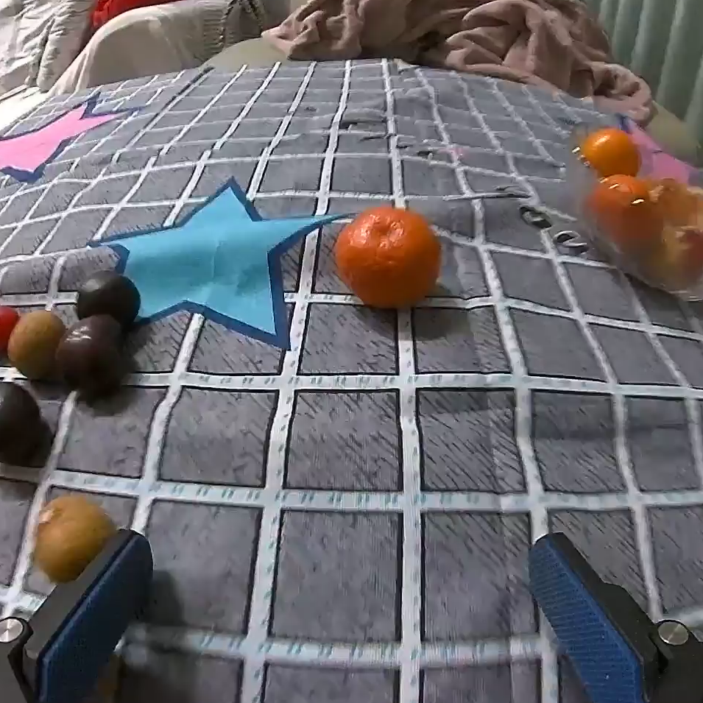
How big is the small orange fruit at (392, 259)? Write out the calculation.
Actual size ~ 3.8 cm
Opposite edges: (355, 218), (426, 295)
Size in the image = sqrt((426 - 355)**2 + (295 - 218)**2) = 105 px
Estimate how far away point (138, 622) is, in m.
0.10
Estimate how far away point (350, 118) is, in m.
0.28
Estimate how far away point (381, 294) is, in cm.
15.9
